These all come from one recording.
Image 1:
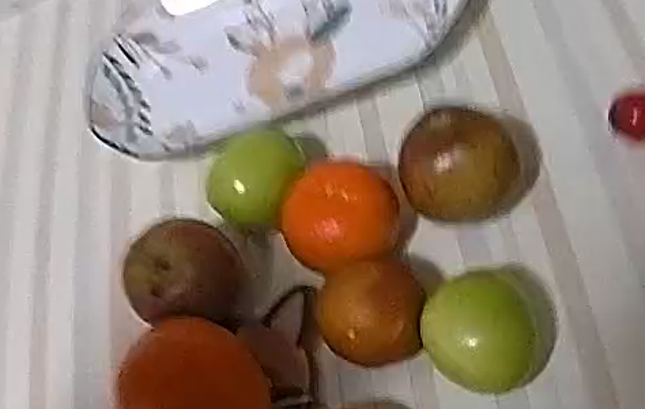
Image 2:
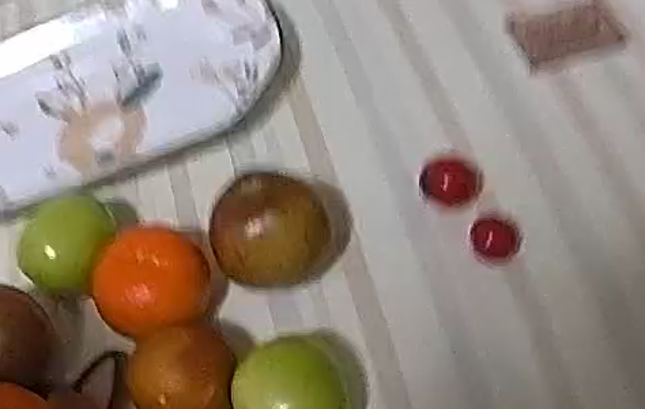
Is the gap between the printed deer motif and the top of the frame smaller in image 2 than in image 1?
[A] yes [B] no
[B] no
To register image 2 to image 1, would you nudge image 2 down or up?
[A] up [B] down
[A] up
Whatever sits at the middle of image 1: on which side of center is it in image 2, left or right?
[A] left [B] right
[A] left
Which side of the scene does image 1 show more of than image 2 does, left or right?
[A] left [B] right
[A] left
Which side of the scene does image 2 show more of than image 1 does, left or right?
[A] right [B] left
[A] right
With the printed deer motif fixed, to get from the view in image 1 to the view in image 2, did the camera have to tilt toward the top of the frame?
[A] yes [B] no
[A] yes
